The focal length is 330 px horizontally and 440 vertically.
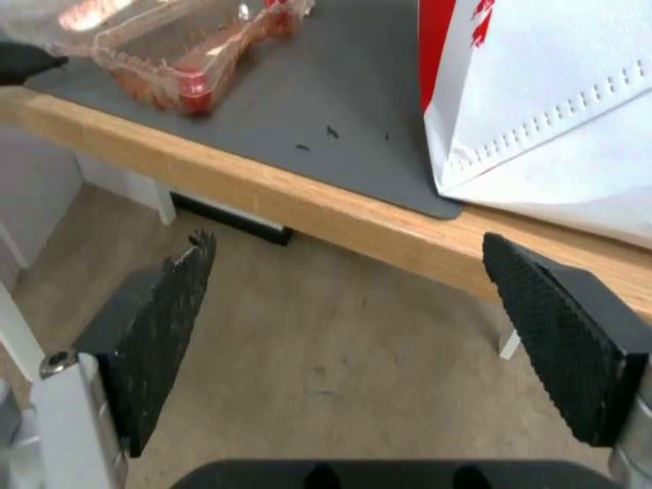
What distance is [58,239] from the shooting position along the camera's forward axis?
122.7 centimetres

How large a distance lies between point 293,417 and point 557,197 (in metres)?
0.846

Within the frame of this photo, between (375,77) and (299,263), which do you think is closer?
(375,77)

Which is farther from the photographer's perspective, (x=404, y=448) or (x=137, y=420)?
(x=404, y=448)

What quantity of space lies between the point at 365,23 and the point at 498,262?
1.127 ft

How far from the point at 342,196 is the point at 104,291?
3.913 ft

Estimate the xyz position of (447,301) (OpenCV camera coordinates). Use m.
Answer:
(0.418, 0.141, 1.140)

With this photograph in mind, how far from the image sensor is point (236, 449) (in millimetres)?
864

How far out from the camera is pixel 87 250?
1204 mm

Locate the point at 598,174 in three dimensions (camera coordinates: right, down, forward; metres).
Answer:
(0.145, -0.029, 0.173)

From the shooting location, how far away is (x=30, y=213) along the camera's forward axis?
1.155 meters

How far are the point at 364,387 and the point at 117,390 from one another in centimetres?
94.7

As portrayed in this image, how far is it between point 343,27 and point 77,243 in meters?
1.279

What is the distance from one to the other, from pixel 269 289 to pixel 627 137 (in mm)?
1049

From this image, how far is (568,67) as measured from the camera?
158mm

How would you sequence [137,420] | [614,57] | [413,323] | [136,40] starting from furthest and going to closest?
[413,323], [136,40], [614,57], [137,420]

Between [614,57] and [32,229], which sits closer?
[614,57]

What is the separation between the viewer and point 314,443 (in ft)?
2.882

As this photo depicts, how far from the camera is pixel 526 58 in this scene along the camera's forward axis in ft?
0.537

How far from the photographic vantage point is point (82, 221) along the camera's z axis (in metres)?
1.287

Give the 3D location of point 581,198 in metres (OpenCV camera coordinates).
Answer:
(0.142, -0.021, 0.182)

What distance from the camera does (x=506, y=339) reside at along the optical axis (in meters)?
1.040

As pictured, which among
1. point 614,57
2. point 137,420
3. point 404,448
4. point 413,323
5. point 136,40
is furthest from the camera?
point 413,323
